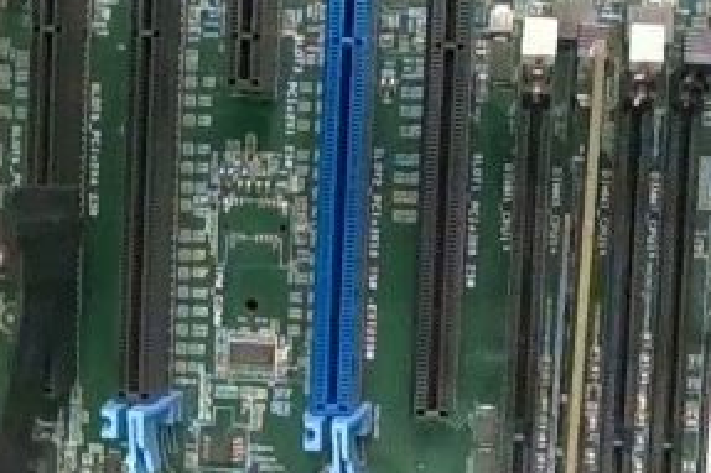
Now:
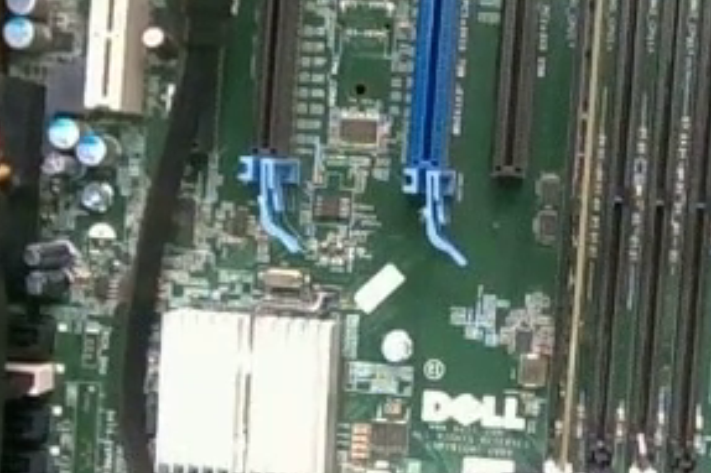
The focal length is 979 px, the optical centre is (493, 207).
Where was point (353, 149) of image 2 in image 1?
[245, 378]
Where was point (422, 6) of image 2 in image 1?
[322, 208]
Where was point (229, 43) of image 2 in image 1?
[87, 251]
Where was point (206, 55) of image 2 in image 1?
[52, 288]
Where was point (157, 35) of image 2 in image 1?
out of view
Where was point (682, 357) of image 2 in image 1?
out of view
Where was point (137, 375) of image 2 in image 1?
out of view
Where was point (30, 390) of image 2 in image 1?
out of view
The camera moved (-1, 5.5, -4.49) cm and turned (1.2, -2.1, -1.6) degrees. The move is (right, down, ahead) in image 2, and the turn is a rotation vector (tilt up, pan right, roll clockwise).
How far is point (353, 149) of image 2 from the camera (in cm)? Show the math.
In image 1: (245, 378)
Lens distortion: small
Without the rotation = (245, 378) rotated by (-1.2, 2.1, 1.6) degrees = (277, 391)
Shift in y = 391 - 149 = 242 px
Pixels from centre = 391 - 207 = 184 px
Depth = (focal length * move down - pixels from centre * move ahead) / shift = (979 * 5.5 - 184 * (-4.49)) / 242 = (5384.5 - (-826.16)) / 242 = 6210.66 / 242 = 25.7 cm
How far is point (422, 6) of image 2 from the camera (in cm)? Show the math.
In image 1: (322, 208)
Lens distortion: small
Without the rotation = (322, 208) rotated by (-1.2, 2.1, 1.6) degrees = (358, 224)
Shift in y = 224 - 6 = 218 px
Pixels from centre = 224 - 207 = 17 px
Depth = (focal length * move down - pixels from centre * move ahead) / shift = (979 * 5.5 - 17 * (-4.49)) / 218 = (5384.5 - (-76.33)) / 218 = 5460.83 / 218 = 25.0 cm
